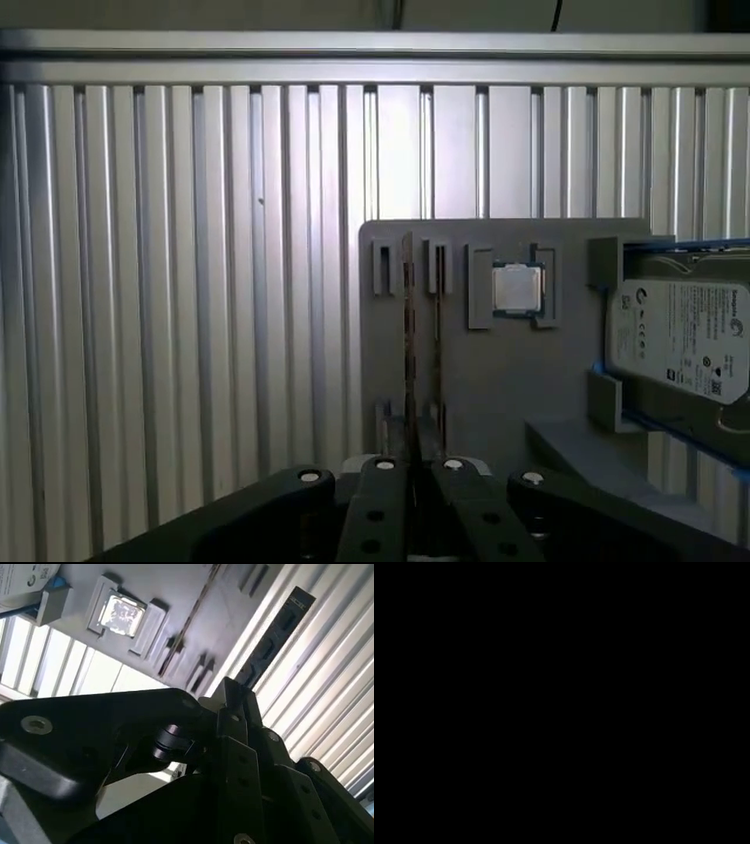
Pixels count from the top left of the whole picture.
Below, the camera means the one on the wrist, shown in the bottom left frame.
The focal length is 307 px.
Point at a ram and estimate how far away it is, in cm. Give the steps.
Pixel: (274, 640)
Edge pixels: (241, 684), (306, 592)
Span in the image = √((306 - 241)² + (684 - 592)²) = 113 px
True span ≈ 5.1 cm
Distance from the camera = focal length × true span / span in the image = 307 × 5.1 / 113 = 13.9 cm
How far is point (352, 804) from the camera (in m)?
0.100
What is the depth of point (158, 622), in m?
0.286
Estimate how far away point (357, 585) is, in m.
0.282
